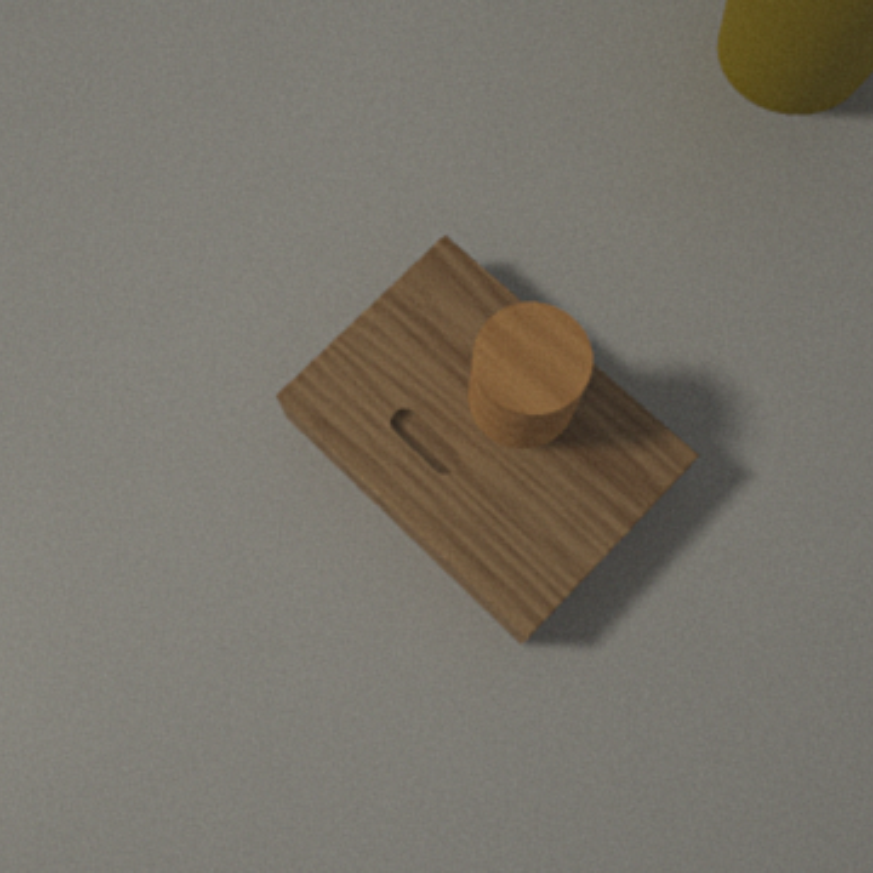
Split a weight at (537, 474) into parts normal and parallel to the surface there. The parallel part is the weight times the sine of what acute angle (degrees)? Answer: 0°
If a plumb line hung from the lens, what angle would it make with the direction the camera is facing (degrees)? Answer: 16°
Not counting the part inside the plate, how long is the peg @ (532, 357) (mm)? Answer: 32 mm
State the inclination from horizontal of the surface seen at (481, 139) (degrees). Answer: 0°
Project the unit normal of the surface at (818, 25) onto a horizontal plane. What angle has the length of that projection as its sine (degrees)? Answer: 83°
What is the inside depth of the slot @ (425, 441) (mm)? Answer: 4 mm
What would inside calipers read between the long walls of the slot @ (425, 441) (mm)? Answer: 8 mm
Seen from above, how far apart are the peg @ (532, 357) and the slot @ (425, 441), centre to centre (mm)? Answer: 29 mm
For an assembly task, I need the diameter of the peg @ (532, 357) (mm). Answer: 29 mm
